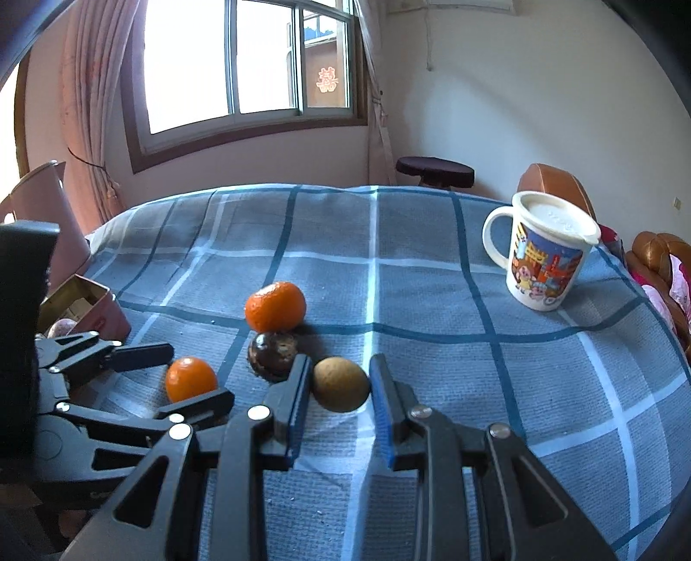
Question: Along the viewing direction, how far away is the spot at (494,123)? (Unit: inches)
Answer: Close to 60.6 in.

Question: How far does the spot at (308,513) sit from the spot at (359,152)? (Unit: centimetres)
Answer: Estimated: 236.6 cm.

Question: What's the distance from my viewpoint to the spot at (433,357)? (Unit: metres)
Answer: Close to 0.180 m.

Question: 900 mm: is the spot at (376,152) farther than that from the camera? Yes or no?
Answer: yes

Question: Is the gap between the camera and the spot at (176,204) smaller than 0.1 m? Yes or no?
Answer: no

